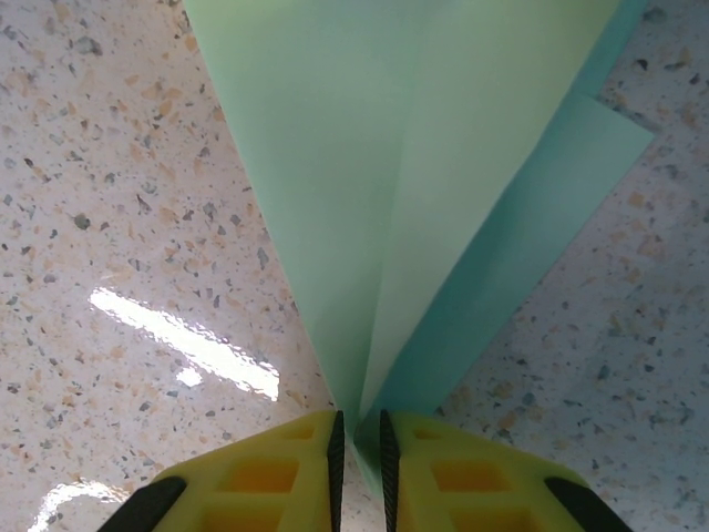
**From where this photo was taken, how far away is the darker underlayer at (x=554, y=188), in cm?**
8.3 centimeters.

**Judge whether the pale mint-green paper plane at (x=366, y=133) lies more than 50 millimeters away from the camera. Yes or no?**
Yes.

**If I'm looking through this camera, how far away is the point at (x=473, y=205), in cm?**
8.3 centimeters.

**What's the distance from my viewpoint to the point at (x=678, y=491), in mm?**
92 millimeters.

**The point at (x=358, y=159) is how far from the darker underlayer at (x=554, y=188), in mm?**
38 millimeters.

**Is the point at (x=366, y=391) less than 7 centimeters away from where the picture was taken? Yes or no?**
No.

